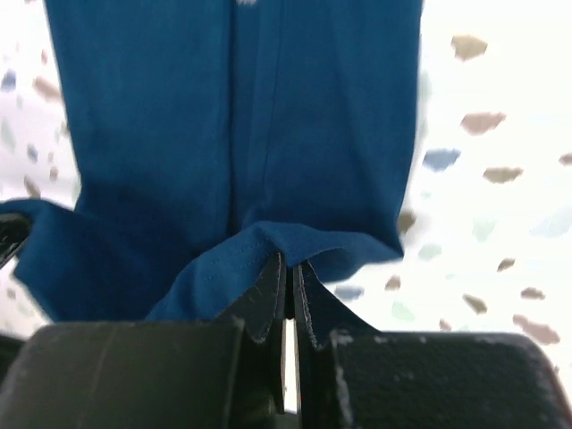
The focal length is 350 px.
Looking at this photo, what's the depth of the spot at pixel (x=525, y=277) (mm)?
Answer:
202 millimetres.
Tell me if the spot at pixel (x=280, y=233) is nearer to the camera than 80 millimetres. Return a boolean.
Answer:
False
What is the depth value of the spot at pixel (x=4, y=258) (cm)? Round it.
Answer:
16 centimetres.
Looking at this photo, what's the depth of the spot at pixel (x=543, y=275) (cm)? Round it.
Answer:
20 centimetres.
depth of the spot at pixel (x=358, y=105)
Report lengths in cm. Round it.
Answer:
18 centimetres.
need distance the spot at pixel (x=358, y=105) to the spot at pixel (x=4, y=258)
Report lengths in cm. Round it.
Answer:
19 centimetres.
